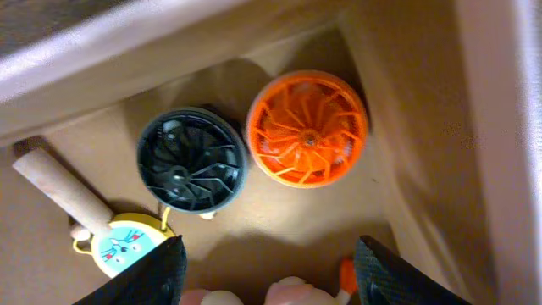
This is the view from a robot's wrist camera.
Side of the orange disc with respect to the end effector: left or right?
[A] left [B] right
B
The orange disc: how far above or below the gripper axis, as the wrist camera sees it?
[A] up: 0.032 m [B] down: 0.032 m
A
